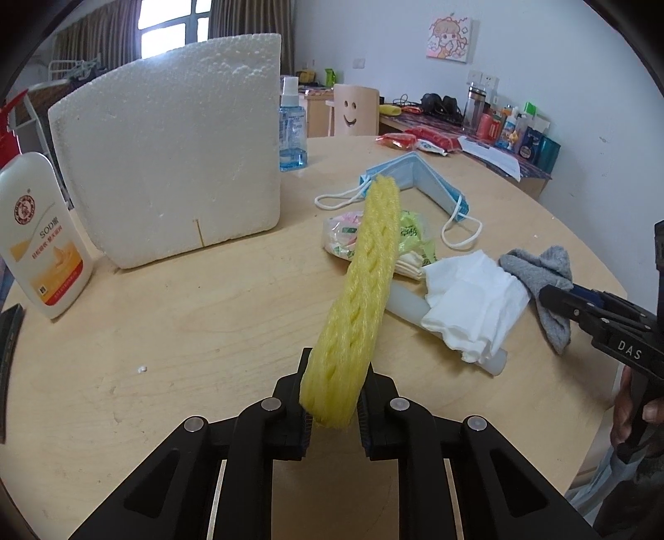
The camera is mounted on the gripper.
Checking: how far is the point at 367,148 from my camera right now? Depth: 40.8 cm.
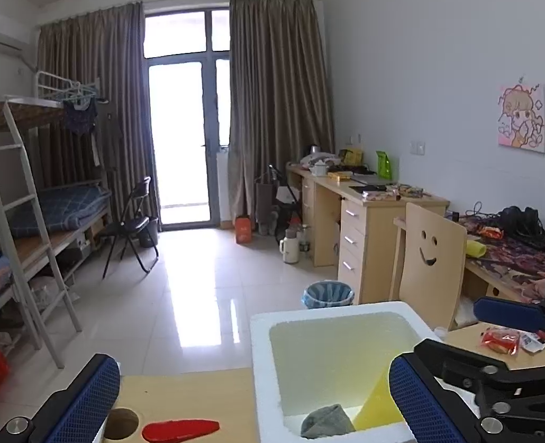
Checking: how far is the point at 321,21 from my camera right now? Depth: 331.0 cm.
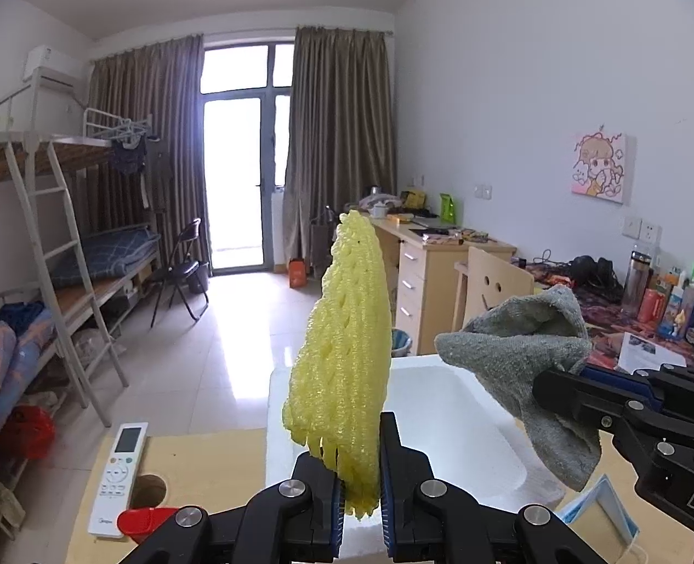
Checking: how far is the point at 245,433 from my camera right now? Depth: 40.9 cm.
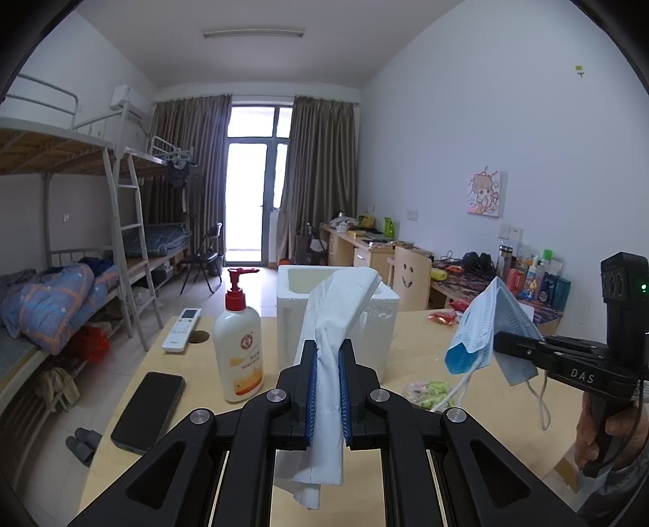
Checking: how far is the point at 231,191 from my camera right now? Depth: 347.4 cm.
